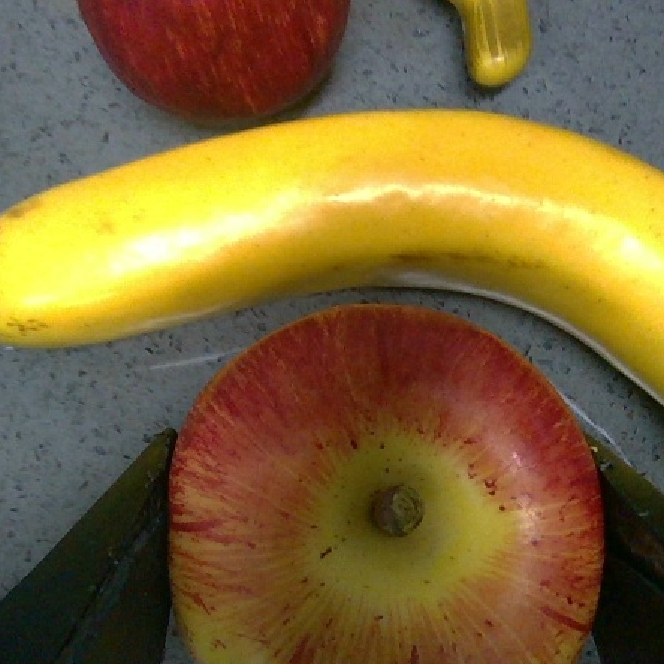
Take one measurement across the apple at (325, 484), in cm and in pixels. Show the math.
Physical size: about 5.7 cm
Edges: (171, 484), (598, 484)
Size in the image = 598 - 171 = 427 px
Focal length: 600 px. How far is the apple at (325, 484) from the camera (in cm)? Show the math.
Distance = focal length * physical size / size in the image = 600 * 5.7 / 427 = 8.0 cm
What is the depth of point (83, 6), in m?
0.130
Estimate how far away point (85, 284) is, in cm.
12.4
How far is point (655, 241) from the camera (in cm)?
11.8
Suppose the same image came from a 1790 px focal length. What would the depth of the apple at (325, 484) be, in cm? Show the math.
Distance = focal length * physical size / size in the image = 1790 * 5.7 / 427 = 23.9 cm
